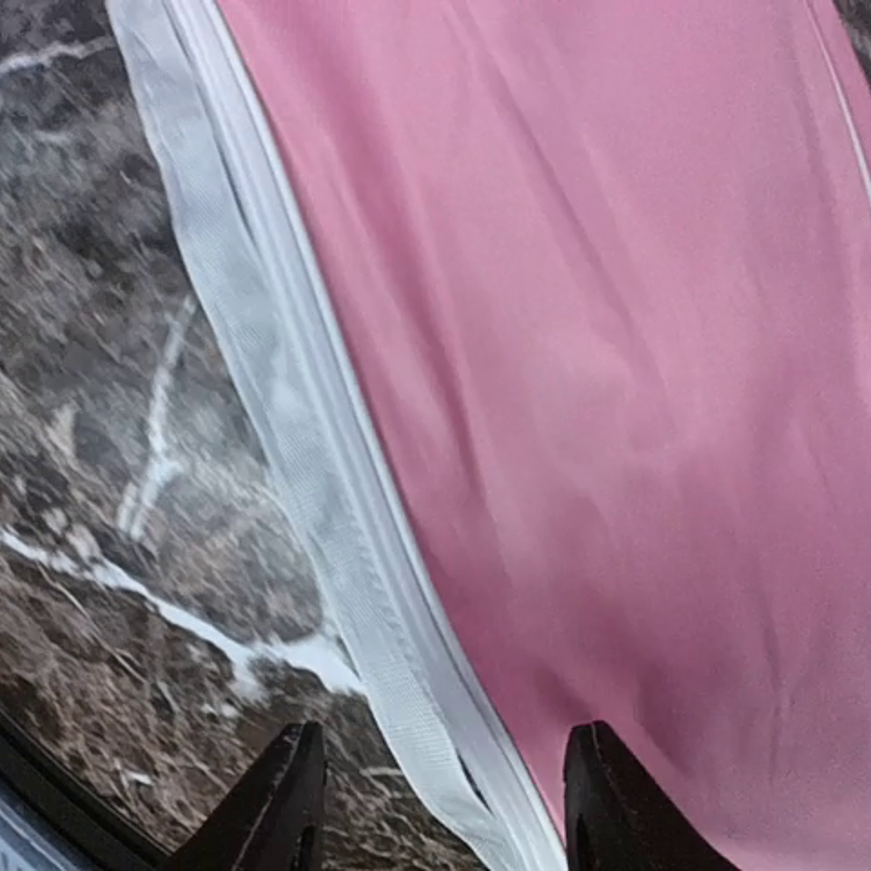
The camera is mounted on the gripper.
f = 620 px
Q: If I tell the robot to shift its gripper rightward in the camera frame, will that help it reach the white zip strip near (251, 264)?
A: no
Q: Which side of the frame, right or left, holds the pink fabric near (654, 385)?
A: right
